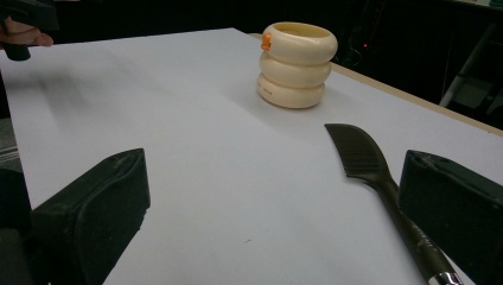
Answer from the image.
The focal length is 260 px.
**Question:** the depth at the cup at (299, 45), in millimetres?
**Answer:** About 314 millimetres

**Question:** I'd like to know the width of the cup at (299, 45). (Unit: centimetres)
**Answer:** About 9.4 centimetres

